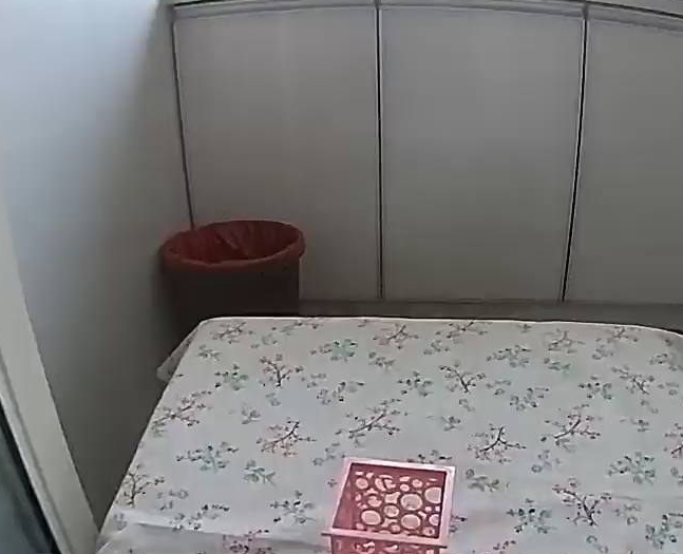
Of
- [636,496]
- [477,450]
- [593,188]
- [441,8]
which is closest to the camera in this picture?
[636,496]

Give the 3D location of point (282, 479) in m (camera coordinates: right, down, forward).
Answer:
(-0.053, 0.177, 0.552)

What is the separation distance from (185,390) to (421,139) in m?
0.761

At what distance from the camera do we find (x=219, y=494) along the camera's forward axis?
53.4 centimetres

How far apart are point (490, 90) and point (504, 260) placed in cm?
36.0

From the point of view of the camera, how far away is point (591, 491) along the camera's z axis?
0.521 m

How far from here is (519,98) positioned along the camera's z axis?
1.201 metres

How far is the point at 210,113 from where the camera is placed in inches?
49.20

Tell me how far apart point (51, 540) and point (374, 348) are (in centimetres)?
41.2

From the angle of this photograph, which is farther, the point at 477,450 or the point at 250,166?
the point at 250,166

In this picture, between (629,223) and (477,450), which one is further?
(629,223)

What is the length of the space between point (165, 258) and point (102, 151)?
0.875ft

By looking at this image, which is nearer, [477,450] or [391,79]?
[477,450]

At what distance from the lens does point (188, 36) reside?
1190mm

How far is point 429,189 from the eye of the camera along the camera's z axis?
1.287 metres

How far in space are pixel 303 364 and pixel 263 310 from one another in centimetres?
41.2

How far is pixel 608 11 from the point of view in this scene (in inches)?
43.90

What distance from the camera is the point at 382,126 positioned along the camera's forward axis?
1.243 m

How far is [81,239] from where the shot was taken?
84.2 cm

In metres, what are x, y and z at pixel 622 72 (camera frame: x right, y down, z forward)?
(0.545, -0.422, 1.161)

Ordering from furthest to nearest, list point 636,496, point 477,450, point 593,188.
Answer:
point 593,188, point 477,450, point 636,496

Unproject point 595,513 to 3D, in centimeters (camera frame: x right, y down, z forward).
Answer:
(21.8, 19.5, 49.6)

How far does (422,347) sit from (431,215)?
60.7 centimetres
